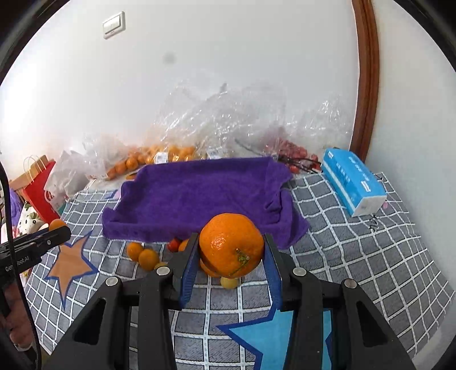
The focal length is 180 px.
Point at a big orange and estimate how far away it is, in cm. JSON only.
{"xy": [231, 244], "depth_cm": 9.7}
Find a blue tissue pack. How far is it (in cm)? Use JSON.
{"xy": [356, 186], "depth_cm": 25.9}
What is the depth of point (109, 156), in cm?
39.8
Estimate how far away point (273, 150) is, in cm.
40.3
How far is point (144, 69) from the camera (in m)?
0.383
